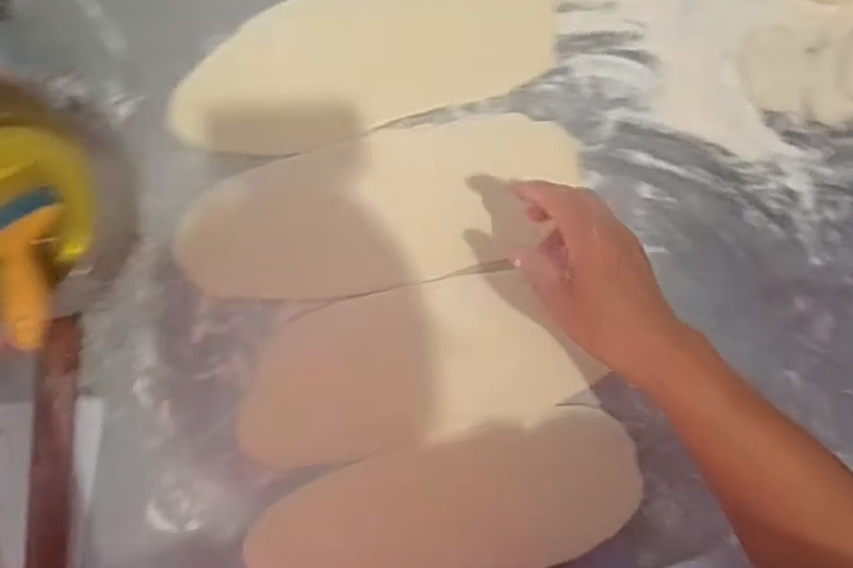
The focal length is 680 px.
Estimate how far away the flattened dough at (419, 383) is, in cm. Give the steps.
Edge pixels: (237, 438), (583, 352)
True size ≈ 30.5 cm
Size in the image = √((583 − 237)² + (438 − 352)²) = 357 px
Distance from the camera = focal length × true size ÷ size in the image = 680 × 30.5 ÷ 357 = 58.1 cm
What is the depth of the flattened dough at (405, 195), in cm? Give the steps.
Edge pixels: (176, 257), (582, 169)
True size ≈ 36.3 cm
Size in the image = √((582 − 176)² + (257 − 169)²) = 415 px
Distance from the camera = focal length × true size ÷ size in the image = 680 × 36.3 ÷ 415 = 59.5 cm
